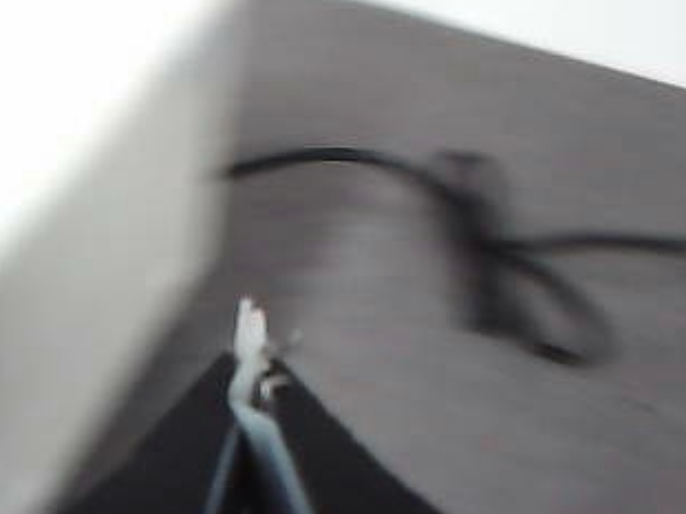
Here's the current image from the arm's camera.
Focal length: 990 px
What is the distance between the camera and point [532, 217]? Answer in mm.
598mm or so.

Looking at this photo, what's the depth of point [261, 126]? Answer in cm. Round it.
Its depth is about 62cm.

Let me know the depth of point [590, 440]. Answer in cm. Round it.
Depth: 50cm.

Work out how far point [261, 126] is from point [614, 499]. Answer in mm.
292mm or so.

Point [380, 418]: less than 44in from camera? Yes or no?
yes

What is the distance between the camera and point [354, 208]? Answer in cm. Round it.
Depth: 58cm.

